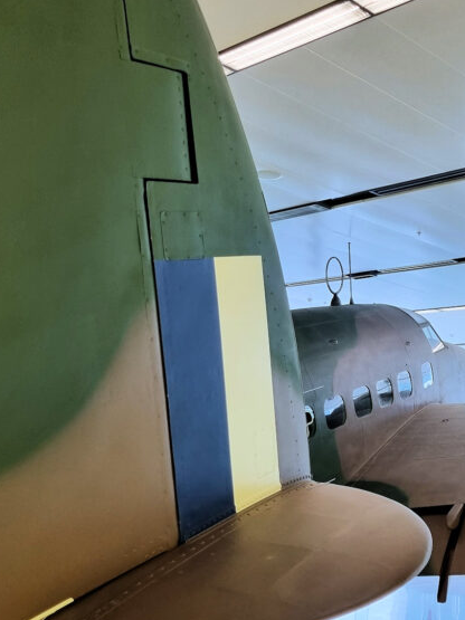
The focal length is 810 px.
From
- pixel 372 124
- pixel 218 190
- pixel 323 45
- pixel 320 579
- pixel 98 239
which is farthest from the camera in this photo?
pixel 372 124

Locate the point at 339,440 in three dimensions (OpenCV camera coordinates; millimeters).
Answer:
(812, 995, 6037)

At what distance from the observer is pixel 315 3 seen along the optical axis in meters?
5.90

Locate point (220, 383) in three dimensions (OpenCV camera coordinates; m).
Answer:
(-0.03, 0.17, 1.80)

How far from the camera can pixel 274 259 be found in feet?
7.13

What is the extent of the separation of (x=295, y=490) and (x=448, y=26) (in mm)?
5308

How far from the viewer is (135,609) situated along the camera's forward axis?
1327mm

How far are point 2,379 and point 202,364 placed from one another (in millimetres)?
473

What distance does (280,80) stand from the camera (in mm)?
7360

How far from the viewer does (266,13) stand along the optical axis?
6.06m

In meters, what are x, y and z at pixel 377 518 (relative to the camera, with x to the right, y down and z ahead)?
(0.29, 0.42, 1.58)

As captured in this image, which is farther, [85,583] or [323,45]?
[323,45]

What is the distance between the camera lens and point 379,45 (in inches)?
261

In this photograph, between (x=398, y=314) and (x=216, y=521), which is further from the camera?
(x=398, y=314)

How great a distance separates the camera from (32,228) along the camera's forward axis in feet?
4.87

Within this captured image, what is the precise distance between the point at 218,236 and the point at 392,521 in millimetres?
763

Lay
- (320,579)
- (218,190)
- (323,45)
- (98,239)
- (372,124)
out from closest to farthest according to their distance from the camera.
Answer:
(320,579), (98,239), (218,190), (323,45), (372,124)

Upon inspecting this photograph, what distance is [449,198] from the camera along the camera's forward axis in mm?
10574

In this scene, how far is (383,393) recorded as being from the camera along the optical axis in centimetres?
672

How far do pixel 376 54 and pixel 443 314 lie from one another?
14.1 metres

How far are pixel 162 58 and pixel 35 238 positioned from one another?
56 centimetres

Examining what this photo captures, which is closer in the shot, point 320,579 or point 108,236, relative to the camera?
point 320,579

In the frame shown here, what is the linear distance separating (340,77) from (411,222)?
16.0 feet
